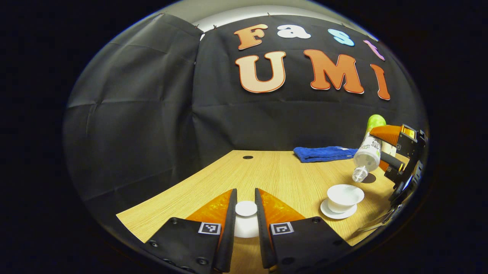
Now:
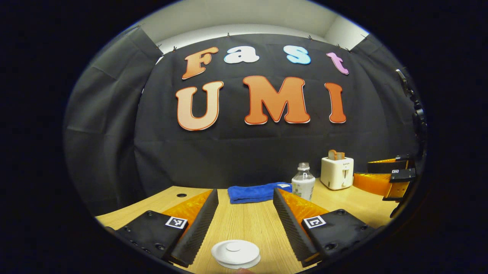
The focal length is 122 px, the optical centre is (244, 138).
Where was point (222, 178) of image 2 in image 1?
[287, 138]
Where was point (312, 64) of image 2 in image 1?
[356, 47]
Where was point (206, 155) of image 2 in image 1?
[274, 117]
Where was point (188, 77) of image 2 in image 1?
[245, 47]
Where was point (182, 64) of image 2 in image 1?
[232, 38]
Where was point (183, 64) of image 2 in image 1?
[235, 38]
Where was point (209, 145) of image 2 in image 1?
[277, 107]
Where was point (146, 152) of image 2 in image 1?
[206, 117]
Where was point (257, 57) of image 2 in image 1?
[309, 35]
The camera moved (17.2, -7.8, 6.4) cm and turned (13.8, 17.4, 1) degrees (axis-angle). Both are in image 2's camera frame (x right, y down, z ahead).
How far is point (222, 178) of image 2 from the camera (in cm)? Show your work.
Same point in image 1: (287, 138)
Lens distortion: too large to triangulate
Estimated depth: about 64.9 cm
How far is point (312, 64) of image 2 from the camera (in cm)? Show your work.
Same point in image 1: (356, 47)
Lens distortion: too large to triangulate
Estimated depth: about 57.6 cm
